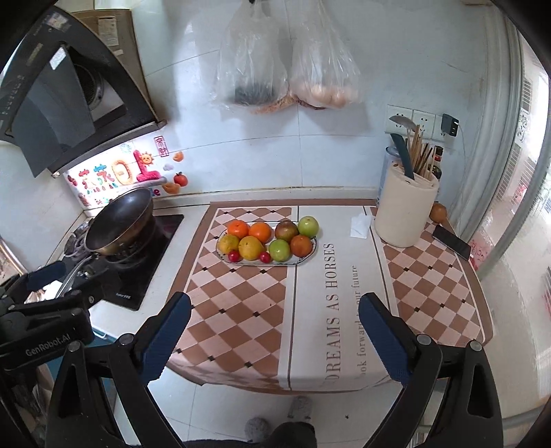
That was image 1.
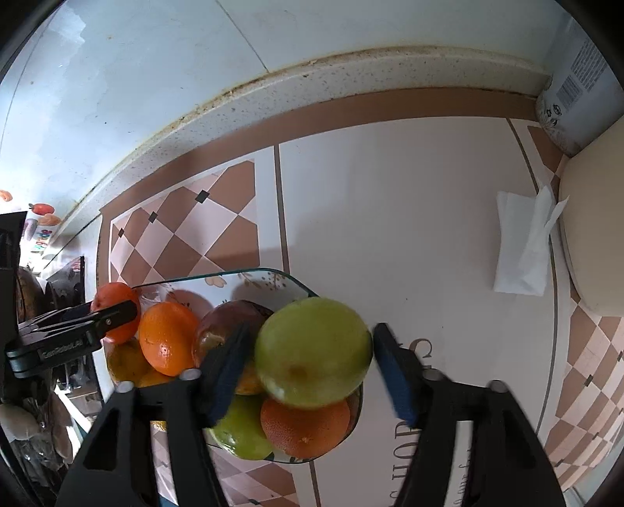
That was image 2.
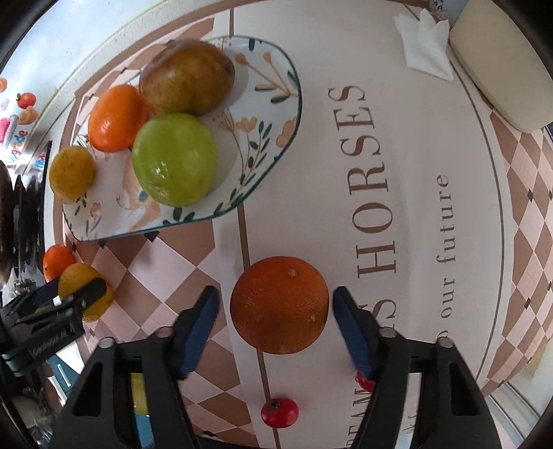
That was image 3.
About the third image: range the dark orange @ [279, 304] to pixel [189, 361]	1.8 inches
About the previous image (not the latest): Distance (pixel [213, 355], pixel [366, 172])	6.3 inches
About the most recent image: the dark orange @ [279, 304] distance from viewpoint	3.6 inches
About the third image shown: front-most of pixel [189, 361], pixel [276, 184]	pixel [189, 361]
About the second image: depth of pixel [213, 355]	3.5 inches
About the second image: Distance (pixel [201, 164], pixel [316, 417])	9.6 inches
